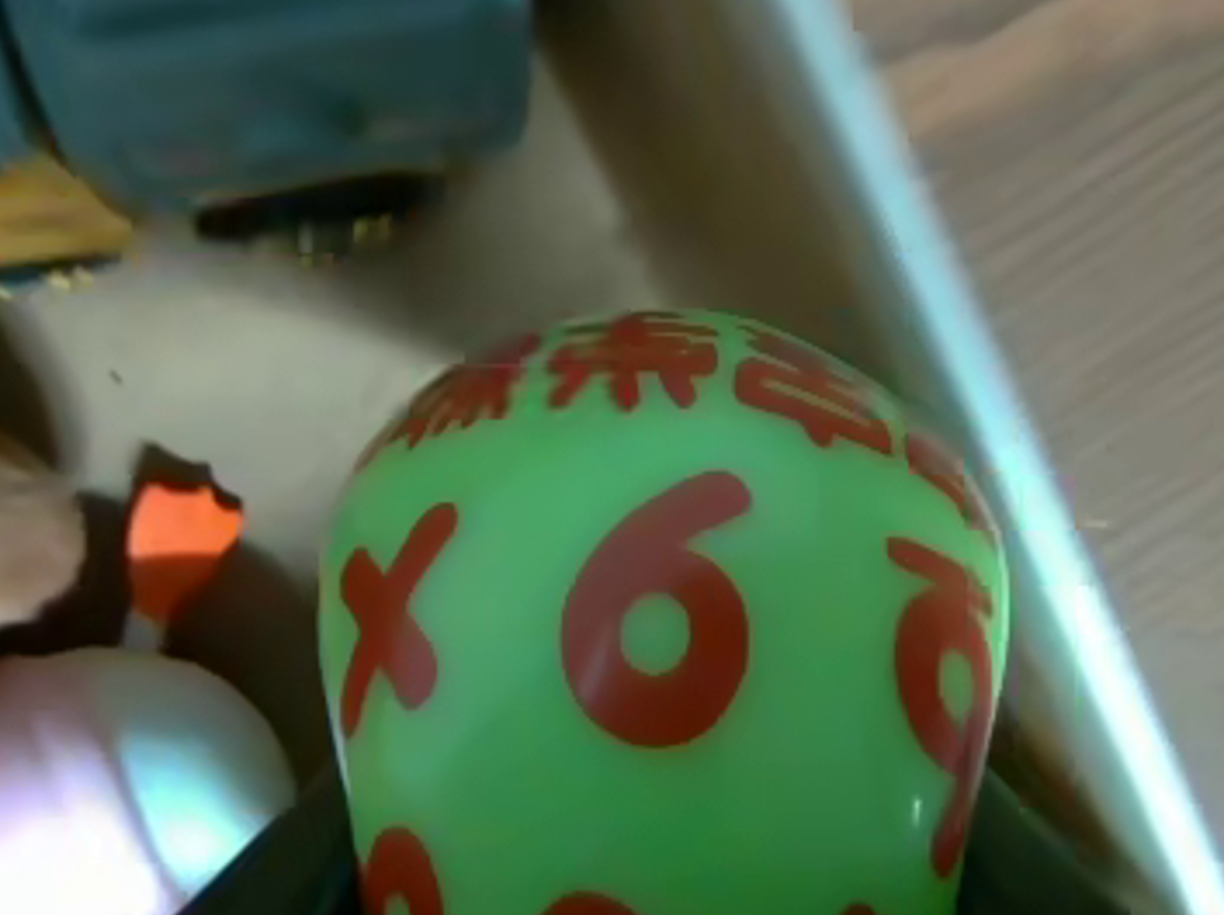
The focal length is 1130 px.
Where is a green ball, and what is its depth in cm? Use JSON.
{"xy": [667, 580], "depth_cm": 6.5}
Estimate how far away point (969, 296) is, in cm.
20.9
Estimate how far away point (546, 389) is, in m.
0.07
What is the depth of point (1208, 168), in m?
0.22
